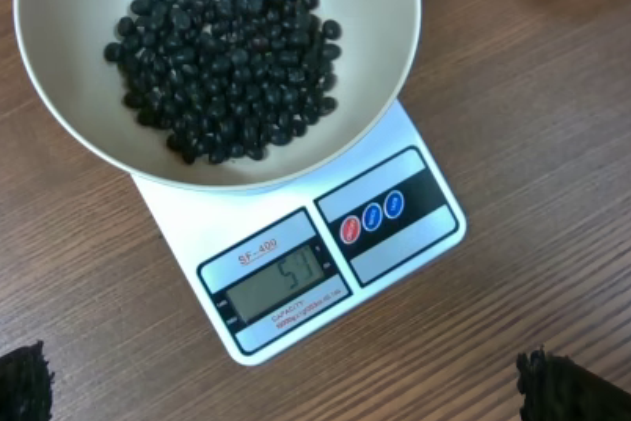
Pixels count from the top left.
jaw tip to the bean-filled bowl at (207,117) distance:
7 in.
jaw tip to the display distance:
7 in.
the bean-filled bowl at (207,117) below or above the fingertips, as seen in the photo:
Above.
